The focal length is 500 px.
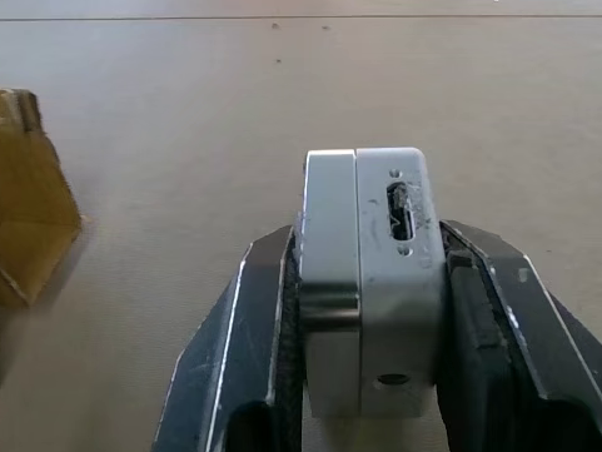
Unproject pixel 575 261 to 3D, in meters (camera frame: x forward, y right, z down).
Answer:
(0.111, 0.063, 0.008)

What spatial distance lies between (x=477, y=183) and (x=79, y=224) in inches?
4.03

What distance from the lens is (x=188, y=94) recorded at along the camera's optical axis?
16.8cm

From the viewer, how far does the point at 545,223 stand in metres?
0.119

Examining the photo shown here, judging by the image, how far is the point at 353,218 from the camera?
0.264 ft

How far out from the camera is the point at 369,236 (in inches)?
3.05

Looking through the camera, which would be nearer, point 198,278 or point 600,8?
point 198,278

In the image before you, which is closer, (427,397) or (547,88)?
(427,397)

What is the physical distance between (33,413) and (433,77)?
14.8 centimetres

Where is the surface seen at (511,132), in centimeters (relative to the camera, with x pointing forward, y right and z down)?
(14.4, 6.3, -2.8)

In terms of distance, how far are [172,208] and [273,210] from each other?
0.027 metres

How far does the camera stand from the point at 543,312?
64mm

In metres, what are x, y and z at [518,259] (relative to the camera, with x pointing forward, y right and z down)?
(0.073, 0.033, 0.005)

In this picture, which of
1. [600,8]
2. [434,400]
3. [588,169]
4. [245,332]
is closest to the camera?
[245,332]

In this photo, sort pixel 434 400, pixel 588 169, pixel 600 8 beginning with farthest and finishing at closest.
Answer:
pixel 600 8 → pixel 588 169 → pixel 434 400

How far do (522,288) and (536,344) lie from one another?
10mm

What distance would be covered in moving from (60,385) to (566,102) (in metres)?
0.159

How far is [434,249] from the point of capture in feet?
0.243

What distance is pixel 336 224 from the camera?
0.080 metres

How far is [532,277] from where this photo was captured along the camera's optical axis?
6.9 cm

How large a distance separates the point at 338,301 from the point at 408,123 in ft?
0.307

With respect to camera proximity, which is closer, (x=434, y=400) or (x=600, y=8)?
(x=434, y=400)

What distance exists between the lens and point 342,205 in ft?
0.271
